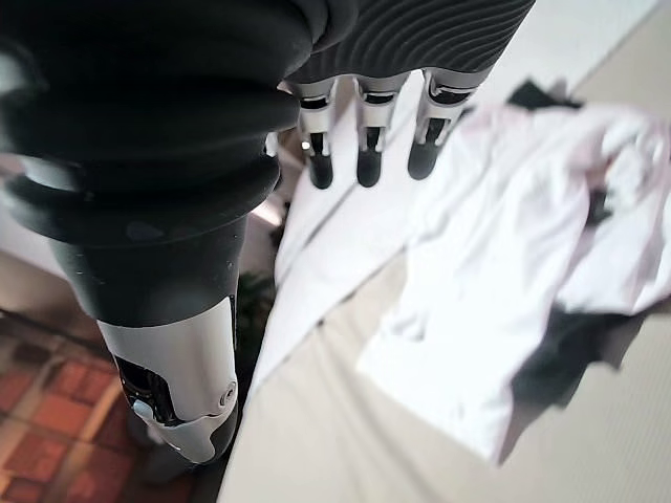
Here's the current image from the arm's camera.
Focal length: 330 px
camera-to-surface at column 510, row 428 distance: 11.5 inches
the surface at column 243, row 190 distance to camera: 2.6 inches
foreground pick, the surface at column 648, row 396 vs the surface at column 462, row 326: the surface at column 648, row 396
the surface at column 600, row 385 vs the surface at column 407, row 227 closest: the surface at column 600, row 385
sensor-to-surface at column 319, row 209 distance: 38.1 inches
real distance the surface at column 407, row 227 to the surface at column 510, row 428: 12.8 inches
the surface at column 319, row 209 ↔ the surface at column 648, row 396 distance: 32.3 inches
